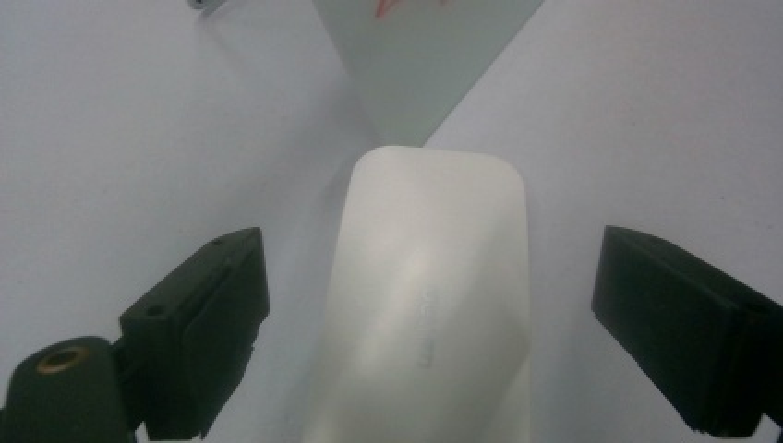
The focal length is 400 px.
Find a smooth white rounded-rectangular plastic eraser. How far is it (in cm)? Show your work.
Location: (421, 375)
Edges: (329, 295), (529, 295)
Size in pixels = 529 - 329 = 200 px
True size ≈ 6.1 cm
Depth = focal length · true size / size in pixels = 400 · 6.1 / 200 = 12.2 cm
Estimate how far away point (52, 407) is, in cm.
5.0
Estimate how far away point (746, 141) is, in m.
0.174
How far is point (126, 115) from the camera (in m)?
0.188
